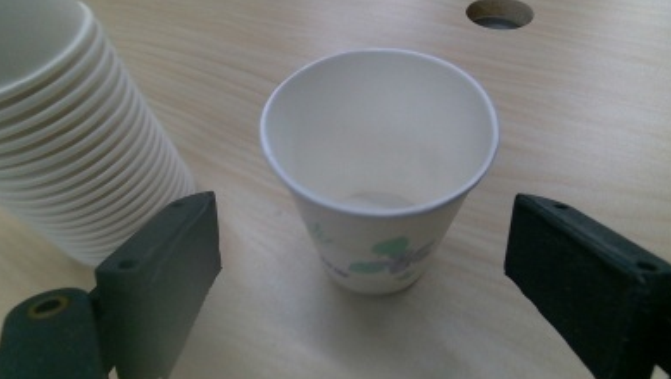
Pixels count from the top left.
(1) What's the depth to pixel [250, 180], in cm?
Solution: The distance from the camera to pixel [250, 180] is 21.1 cm.
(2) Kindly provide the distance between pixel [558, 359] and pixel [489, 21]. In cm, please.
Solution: Straight-line distance, pixel [558, 359] to pixel [489, 21]: 25.8 cm.
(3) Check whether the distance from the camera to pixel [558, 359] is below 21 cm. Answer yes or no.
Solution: yes
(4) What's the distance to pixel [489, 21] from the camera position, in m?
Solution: Pixel [489, 21] is at a depth of 0.302 m.
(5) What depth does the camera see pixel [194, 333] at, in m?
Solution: Looking through the camera, pixel [194, 333] is about 0.161 m away.
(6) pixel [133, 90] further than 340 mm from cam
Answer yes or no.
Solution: no
